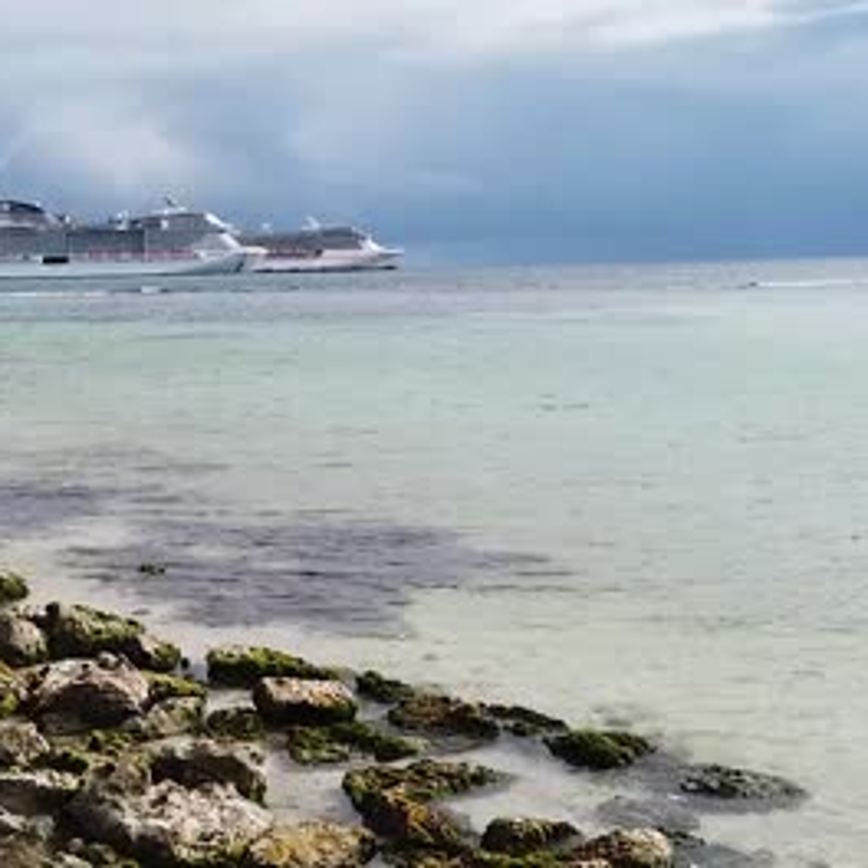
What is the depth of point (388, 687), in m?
10.422
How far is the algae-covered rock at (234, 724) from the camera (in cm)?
964.8
